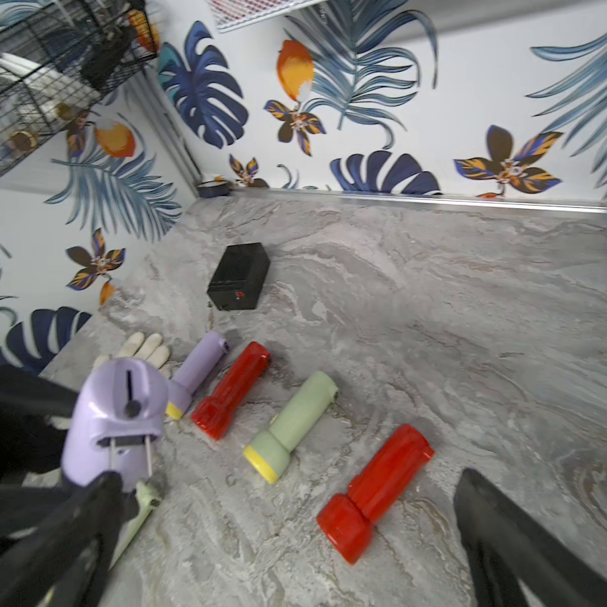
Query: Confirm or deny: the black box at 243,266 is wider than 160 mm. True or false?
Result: false
